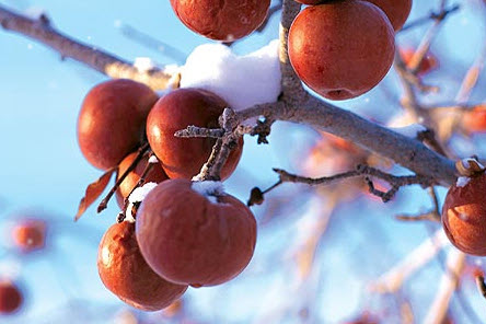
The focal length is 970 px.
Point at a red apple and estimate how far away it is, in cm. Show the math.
Position in the image: (195, 233)
Opposite edges: (137, 212), (252, 254)
Span in pixels = sqrt((252 - 137)^2 + (254 - 212)^2) = 122 px
Actual span: about 5.7 cm
Distance from the camera = focal length * actual span / span in pixels = 970 * 5.7 / 122 = 45.3 cm
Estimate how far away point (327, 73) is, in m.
0.47
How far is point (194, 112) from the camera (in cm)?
53.4
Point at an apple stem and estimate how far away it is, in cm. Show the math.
Position in the image: (123, 176)
Opposite edges: (96, 211), (148, 143)
Span in pixels = sqrt((148 - 96)^2 + (211 - 143)^2) = 86 px
Actual span: about 5.0 cm
Distance from the camera = focal length * actual span / span in pixels = 970 * 5.0 / 86 = 56.4 cm
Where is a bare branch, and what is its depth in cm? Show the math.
Position in the image: (430, 18)
Opposite edges: (400, 30), (460, 7)
Span in pixels = sqrt((460 - 400)^2 + (30 - 7)^2) = 64 px
Actual span: about 5.4 cm
Distance from the camera = focal length * actual span / span in pixels = 970 * 5.4 / 64 = 81.8 cm
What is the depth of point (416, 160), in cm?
61.6
